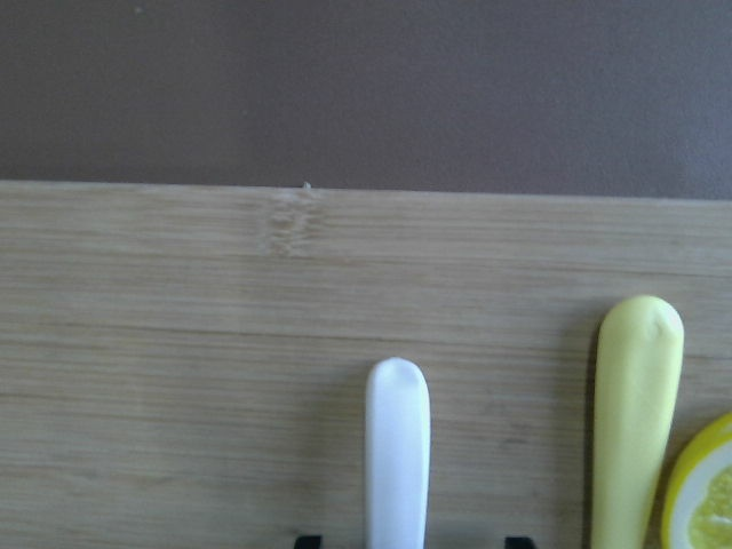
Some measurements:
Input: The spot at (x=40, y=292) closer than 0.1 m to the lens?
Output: No
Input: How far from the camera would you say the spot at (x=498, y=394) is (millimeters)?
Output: Approx. 149 mm
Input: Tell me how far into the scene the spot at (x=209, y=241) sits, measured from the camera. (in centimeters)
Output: Approx. 15.0 cm
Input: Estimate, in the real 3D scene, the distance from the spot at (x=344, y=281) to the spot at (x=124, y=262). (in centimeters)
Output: Approx. 6.4 cm
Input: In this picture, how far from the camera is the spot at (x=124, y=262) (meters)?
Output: Approx. 0.153 m
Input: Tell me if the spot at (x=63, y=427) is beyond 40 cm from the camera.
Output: No
